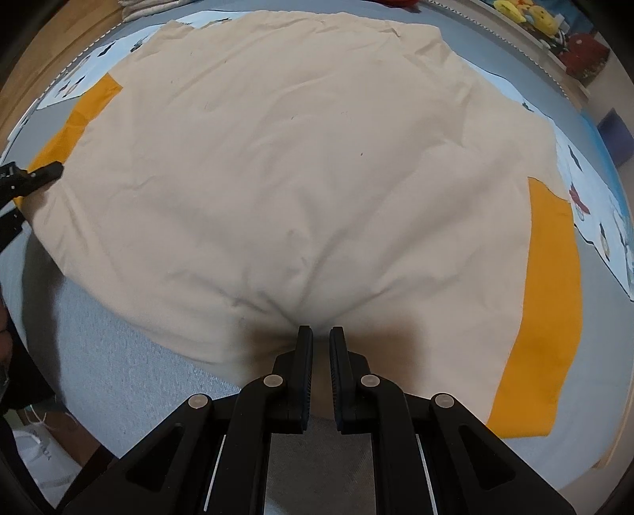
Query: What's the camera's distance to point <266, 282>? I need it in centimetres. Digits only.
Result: 14.1
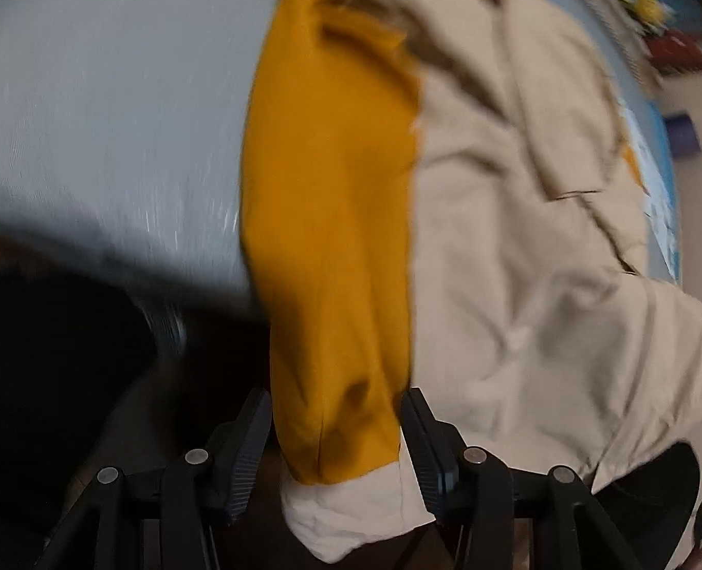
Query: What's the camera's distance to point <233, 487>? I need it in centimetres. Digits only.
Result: 5.9
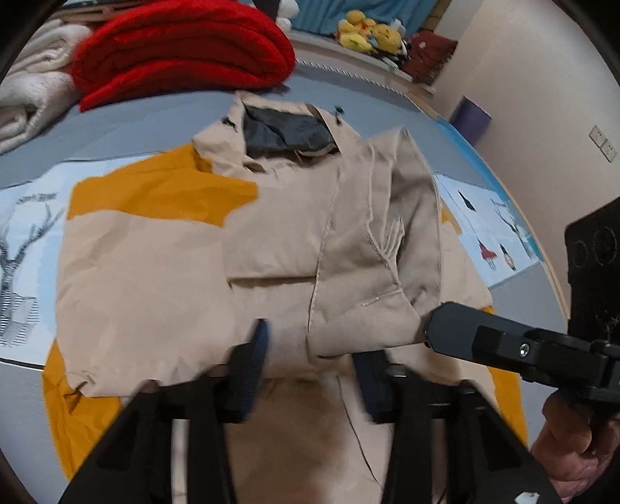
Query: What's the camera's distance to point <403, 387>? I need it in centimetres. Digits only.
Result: 6.4
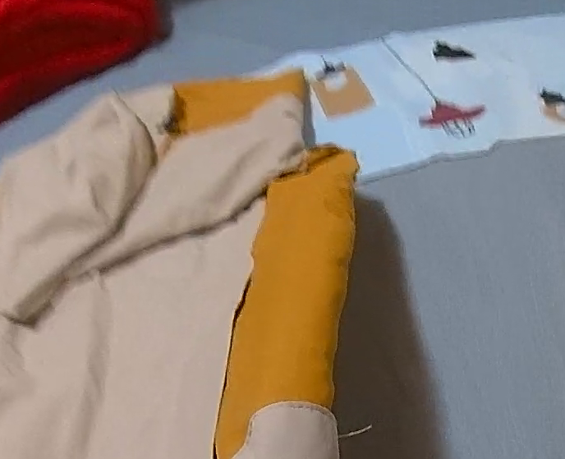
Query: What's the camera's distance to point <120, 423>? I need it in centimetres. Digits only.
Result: 33.3
